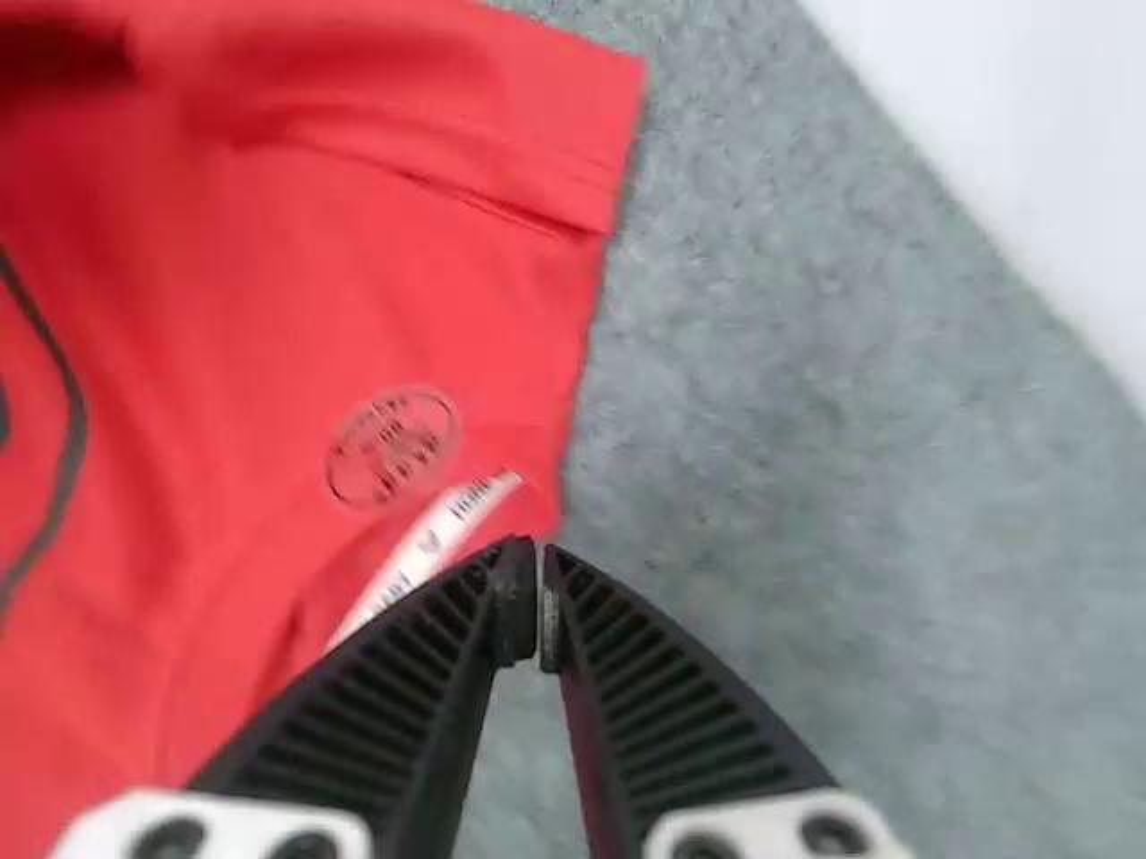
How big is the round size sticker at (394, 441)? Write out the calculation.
Real size: about 3.4 cm
Edge pixels: (330, 486), (448, 404)
Apparent size = sqrt((448 - 330)^2 + (486 - 404)^2) = 144 px
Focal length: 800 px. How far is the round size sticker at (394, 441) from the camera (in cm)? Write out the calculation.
Distance from the camera = focal length * real size / apparent size = 800 * 3.4 / 144 = 18.9 cm
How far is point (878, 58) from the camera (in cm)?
26.8
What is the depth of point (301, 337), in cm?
19.2
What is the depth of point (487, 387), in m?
0.204
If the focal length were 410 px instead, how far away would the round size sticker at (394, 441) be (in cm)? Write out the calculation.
Distance from the camera = focal length * real size / apparent size = 410 * 3.4 / 144 = 9.7 cm
